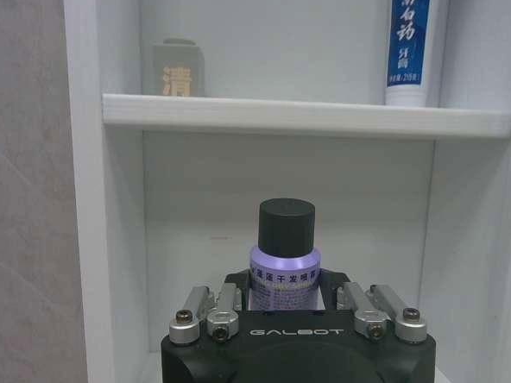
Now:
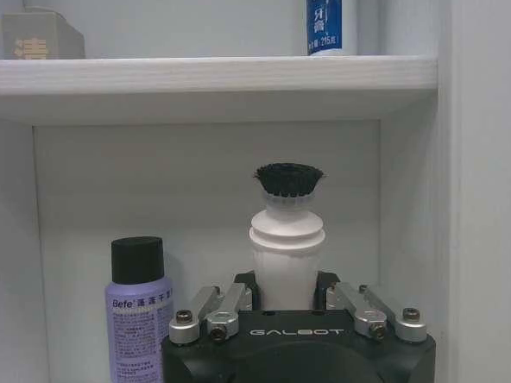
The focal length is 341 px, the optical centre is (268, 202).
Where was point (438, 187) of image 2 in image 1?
[500, 211]
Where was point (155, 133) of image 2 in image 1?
[249, 141]
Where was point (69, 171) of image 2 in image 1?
[172, 171]
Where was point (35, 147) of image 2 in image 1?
[143, 148]
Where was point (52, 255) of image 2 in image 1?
[155, 243]
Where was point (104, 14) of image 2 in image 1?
[213, 34]
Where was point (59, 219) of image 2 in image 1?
[161, 212]
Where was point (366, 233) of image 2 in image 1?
[414, 231]
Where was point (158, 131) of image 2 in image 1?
[251, 140]
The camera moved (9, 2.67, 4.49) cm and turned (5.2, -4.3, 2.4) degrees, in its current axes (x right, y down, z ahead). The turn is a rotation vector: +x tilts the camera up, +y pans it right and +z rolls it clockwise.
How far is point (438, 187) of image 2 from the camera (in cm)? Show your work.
Match in image 1: (500, 211)
Lens distortion: small
Corrected for the turn = (500, 211) rotated by (-5.2, 4.3, -2.4) degrees = (542, 233)
Shift in x = 542 − 438 = 104 px
Pixels from centre = 542 − 268 = 274 px
Depth = (focal length × move right − pixels from centre × move ahead) / shift = (341 × 9 − 274 × 4.49) / 104 = (3069 − 1230.26) / 104 = 1838.74 / 104 = 17.7 cm
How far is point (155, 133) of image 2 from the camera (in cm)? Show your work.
Match in image 1: (249, 141)
Lens distortion: small
Corrected for the turn = (249, 141) rotated by (-5.2, 4.3, -2.4) degrees = (273, 173)
Shift in x = 273 − 155 = 118 px
Pixels from centre = 273 − 268 = 5 px
Depth = (focal length × move right − pixels from centre × move ahead) / shift = (341 × 9 − 5 × 4.49) / 118 = (3069 − 22.45) / 118 = 3046.55 / 118 = 25.8 cm
